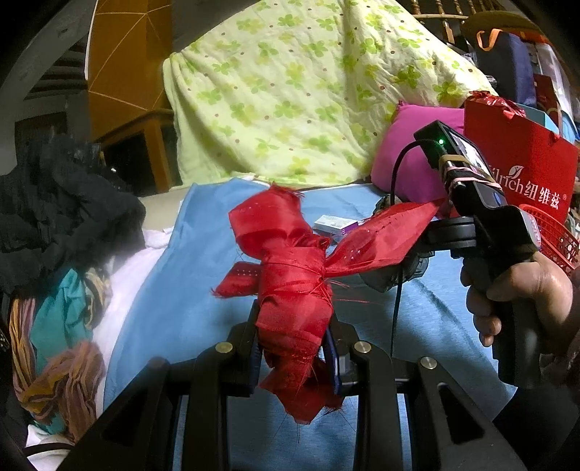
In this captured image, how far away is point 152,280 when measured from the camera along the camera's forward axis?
41.3cm

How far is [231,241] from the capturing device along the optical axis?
52.0 cm

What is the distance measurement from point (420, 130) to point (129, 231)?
700mm

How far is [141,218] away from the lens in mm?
608

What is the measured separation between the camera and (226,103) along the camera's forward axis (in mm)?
842

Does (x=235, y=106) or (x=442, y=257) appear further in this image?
(x=235, y=106)

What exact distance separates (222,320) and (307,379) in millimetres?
251

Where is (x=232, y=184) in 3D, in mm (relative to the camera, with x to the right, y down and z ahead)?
(-184, -206, 685)

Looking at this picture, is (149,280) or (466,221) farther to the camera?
(149,280)

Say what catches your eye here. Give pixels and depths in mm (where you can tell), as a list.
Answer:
- red fabric scrap [290, 275]: 97 mm
- red mesh basket [554, 236]

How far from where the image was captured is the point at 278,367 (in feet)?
0.290

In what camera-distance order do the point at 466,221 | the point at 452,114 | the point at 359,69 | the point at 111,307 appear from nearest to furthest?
1. the point at 466,221
2. the point at 111,307
3. the point at 452,114
4. the point at 359,69

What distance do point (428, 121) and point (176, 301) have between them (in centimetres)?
80.6

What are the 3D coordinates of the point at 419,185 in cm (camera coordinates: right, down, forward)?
(36.1, -17.5, 52.8)

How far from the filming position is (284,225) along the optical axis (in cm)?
11.0

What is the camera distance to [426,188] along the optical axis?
51.0cm

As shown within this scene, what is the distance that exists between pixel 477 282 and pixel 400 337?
0.152 metres

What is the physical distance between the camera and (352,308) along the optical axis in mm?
307
